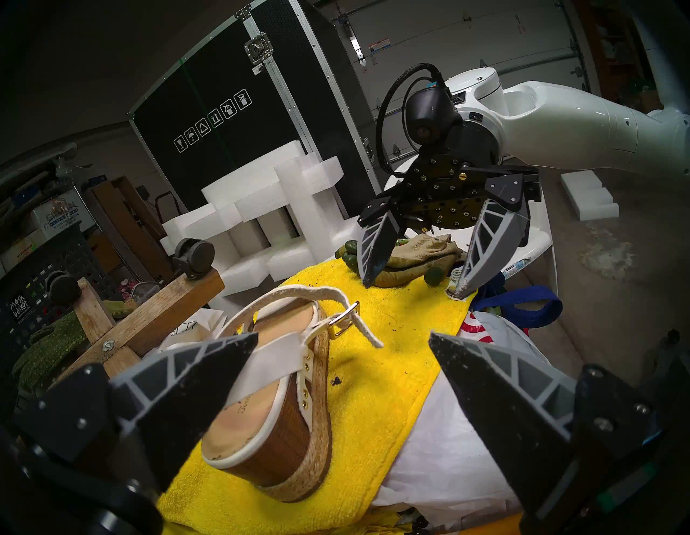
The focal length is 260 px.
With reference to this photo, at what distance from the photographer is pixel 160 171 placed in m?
1.32

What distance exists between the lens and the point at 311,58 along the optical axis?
93.2cm

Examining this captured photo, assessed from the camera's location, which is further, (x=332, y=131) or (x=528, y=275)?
(x=528, y=275)

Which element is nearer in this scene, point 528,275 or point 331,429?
point 331,429

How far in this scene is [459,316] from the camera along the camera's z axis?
239 millimetres

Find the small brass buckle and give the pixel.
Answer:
[345, 321]

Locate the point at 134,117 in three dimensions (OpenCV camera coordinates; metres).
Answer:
(-1.096, -0.777, 1.160)

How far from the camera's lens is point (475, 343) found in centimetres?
8.7

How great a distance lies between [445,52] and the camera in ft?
7.70

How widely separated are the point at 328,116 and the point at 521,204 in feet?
3.52

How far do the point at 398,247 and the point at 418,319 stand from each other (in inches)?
5.63

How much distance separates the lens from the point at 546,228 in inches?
38.59

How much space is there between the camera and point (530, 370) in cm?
6.8

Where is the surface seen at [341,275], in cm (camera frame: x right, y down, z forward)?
(-0.2, 1.3, 36.0)

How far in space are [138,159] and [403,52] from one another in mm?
3039

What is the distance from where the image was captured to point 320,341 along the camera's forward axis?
0.24 meters

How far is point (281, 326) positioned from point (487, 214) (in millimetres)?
220
